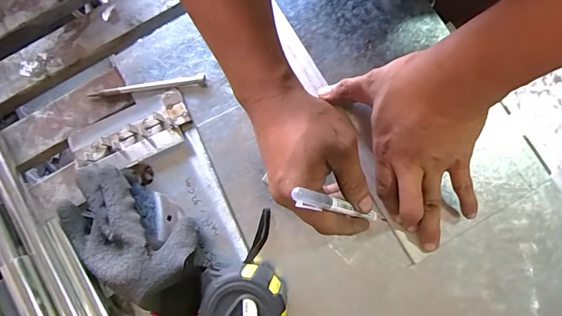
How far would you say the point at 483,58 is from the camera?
0.303 metres

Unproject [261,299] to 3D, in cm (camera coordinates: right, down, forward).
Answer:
(-1.8, 13.2, 36.5)

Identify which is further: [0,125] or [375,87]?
[0,125]

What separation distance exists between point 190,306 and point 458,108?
31.7 centimetres

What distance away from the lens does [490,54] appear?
29.8 centimetres

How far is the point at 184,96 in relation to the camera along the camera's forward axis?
1.434 feet

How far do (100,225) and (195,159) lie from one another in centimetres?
11.7

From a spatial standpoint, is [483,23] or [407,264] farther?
[407,264]

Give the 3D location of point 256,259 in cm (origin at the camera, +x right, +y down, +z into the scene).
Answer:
(-2.6, 10.8, 41.4)

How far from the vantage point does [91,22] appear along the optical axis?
455 mm

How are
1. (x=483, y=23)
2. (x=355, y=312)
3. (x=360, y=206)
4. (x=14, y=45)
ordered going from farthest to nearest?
1. (x=14, y=45)
2. (x=355, y=312)
3. (x=360, y=206)
4. (x=483, y=23)

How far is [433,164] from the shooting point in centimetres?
35.6

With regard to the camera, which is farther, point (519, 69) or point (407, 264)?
point (407, 264)

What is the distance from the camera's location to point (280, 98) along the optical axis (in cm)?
32.7

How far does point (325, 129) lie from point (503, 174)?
0.733 ft

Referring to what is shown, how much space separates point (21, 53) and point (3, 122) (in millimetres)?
85

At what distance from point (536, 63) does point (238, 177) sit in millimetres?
290

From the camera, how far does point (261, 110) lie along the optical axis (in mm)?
336

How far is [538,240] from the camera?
411 mm

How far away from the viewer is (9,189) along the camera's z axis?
424mm

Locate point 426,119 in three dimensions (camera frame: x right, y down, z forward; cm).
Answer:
(12.6, -3.3, 33.5)

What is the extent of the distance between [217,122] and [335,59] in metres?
0.151

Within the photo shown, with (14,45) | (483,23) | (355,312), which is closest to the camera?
(483,23)
